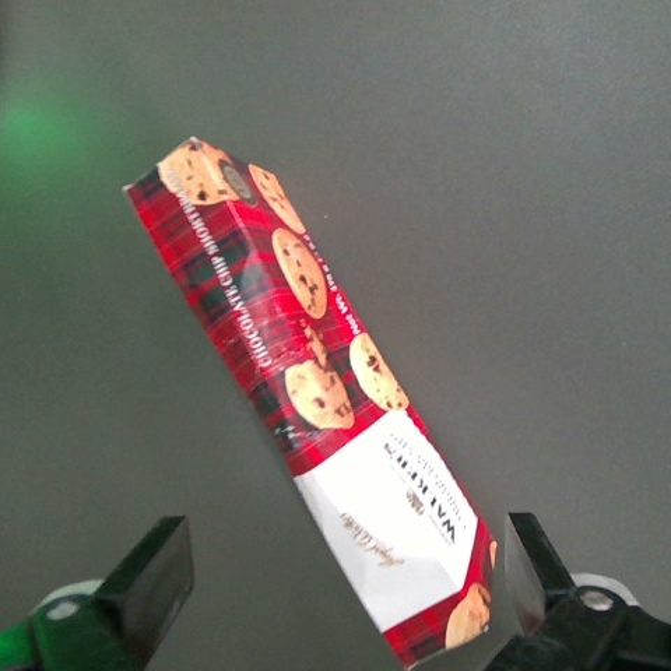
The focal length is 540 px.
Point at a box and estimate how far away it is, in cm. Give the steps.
Position in the image: (298, 364)
Opposite edges: (173, 149), (469, 639)
Size in pixels = √((469 − 173)² + (639 − 149)²) = 572 px
True size ≈ 23.1 cm
Distance = focal length × true size ÷ size in pixels = 540 × 23.1 ÷ 572 = 21.8 cm
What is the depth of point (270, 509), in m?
0.32
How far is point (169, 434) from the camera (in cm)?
32.7
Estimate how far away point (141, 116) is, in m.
0.31
